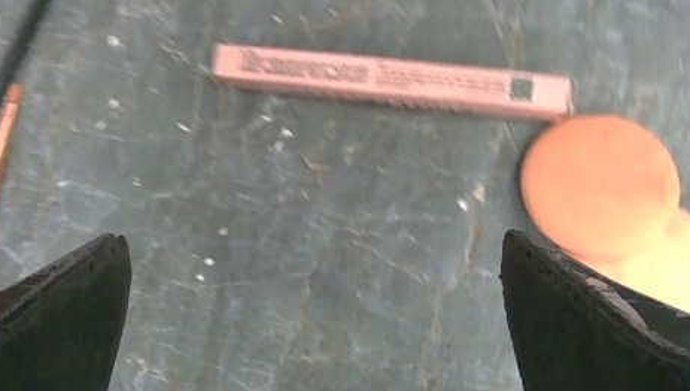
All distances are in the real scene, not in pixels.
Let me check the distance from the point at column 538, row 321 to the point at column 96, row 87.
=> Approximately 8.4 inches
Which of the point at column 538, row 321 or the point at column 486, row 17 is the shorter distance from the camera?
=> The point at column 538, row 321
From the camera, how far is the point at column 26, row 85?
=> Approximately 10.6 inches
Is the point at column 365, row 60 nearer than 7 inches to the camera or not? Yes or no?
=> No
